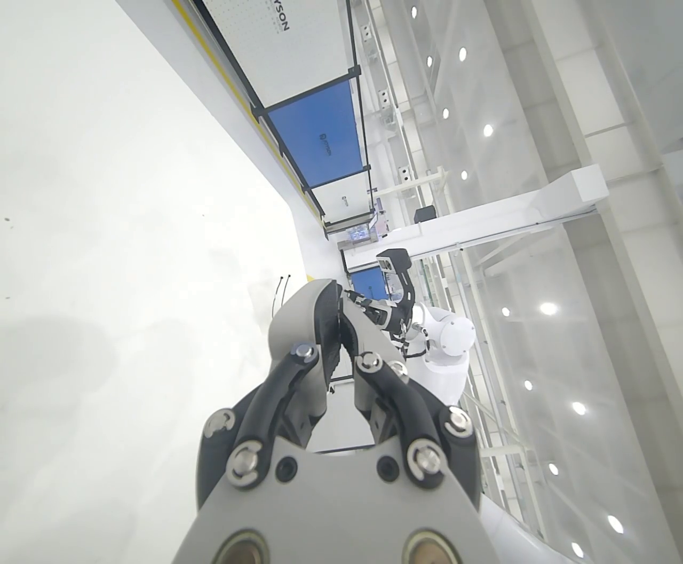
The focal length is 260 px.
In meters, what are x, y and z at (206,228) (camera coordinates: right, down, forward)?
(-0.179, -0.094, 0.359)

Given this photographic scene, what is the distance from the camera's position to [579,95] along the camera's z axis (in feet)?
6.183

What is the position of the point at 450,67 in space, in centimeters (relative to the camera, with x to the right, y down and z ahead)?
(173.3, -325.9, 345.1)

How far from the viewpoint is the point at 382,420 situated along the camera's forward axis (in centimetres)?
8.2

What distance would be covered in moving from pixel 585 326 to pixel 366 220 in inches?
108.34

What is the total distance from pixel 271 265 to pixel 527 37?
11.898 ft

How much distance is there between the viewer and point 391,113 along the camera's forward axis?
13.156ft

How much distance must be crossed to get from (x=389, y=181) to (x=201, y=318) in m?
4.502

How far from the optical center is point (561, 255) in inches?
102.04

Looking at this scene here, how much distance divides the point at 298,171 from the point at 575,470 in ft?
15.766

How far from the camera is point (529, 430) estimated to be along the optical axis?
142.78 inches

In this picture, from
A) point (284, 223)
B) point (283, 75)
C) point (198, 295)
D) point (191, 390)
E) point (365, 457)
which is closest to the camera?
point (365, 457)

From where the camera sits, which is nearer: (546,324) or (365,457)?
(365,457)

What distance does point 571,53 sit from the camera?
1.872 metres

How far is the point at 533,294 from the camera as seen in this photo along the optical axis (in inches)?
121.78

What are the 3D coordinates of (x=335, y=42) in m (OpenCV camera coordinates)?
(0.026, -1.419, 1.356)

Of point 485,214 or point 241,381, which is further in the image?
point 485,214

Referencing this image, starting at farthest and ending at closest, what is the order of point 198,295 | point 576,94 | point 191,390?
point 576,94, point 198,295, point 191,390

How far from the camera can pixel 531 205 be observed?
7.854ft

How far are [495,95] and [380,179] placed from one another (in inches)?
71.80

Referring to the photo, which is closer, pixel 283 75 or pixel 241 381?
pixel 241 381

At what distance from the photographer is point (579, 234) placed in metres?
2.361
